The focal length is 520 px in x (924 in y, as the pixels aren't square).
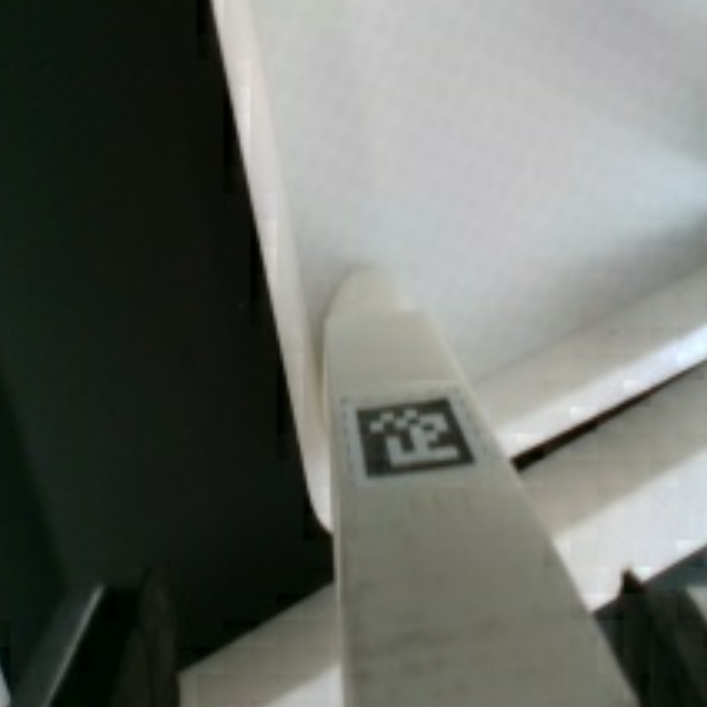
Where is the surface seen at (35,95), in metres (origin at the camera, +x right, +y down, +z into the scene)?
(-0.103, -0.047, 0.172)

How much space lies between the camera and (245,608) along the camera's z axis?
208mm

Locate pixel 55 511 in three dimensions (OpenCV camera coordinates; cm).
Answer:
(-11.0, 3.3, 19.7)

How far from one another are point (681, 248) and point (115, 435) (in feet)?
0.679

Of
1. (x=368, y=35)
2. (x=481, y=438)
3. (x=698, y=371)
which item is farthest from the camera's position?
(x=698, y=371)

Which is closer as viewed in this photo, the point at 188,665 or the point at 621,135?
the point at 621,135

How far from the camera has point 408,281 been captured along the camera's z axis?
0.187m

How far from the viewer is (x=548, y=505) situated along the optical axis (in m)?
0.183

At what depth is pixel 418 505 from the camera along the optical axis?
0.086m

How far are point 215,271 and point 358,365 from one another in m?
0.078

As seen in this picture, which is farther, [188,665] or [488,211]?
[188,665]

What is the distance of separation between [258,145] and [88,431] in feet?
0.302

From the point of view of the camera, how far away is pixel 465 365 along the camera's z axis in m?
0.192

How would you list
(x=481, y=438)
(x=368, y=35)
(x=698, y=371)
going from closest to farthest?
(x=481, y=438) → (x=368, y=35) → (x=698, y=371)

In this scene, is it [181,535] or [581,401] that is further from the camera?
[181,535]

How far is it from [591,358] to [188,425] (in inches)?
5.72

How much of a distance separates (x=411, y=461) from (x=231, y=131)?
11.0 cm

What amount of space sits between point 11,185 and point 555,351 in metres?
0.190

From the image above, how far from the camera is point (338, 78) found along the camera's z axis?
0.570 feet

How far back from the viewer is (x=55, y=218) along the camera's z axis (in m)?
0.179

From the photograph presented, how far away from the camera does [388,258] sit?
18.5 cm

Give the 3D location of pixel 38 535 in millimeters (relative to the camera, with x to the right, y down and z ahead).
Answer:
(-117, 38, 199)

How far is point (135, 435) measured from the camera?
19.4cm
